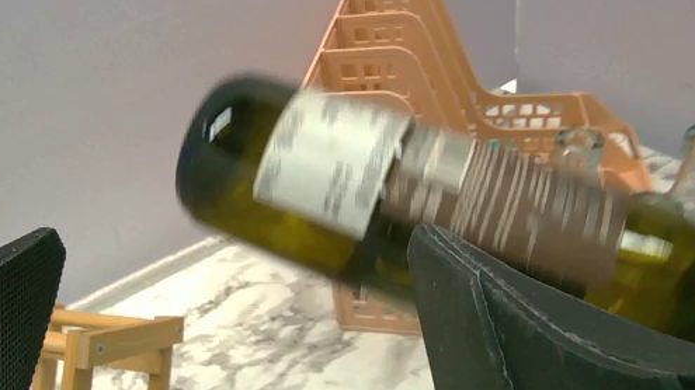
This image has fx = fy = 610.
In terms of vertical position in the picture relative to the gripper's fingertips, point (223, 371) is further down.
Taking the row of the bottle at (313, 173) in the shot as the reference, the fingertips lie below it.
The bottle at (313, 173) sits 86 mm from the gripper's fingertips.
